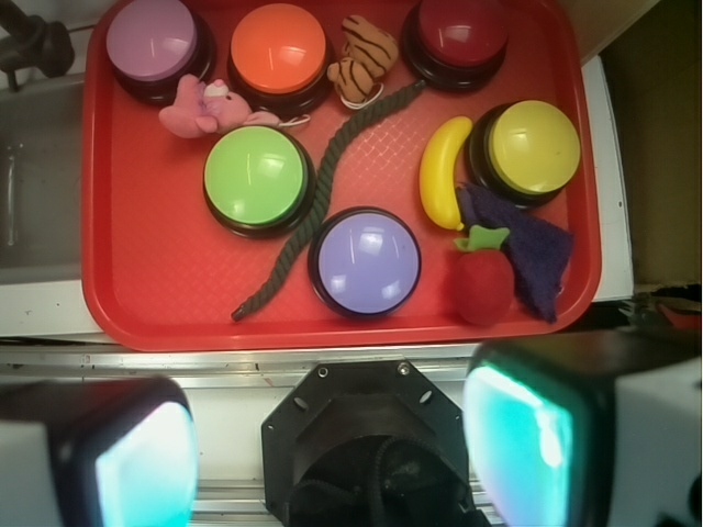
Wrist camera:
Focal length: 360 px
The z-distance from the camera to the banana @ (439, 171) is 27.1 centimeters.
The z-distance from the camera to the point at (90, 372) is 29.4 centimeters.
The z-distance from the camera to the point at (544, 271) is 27.5 centimeters.
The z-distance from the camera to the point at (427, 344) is 28.3 centimeters.
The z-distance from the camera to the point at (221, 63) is 28.8 centimeters.
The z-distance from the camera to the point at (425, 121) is 29.2 centimeters.
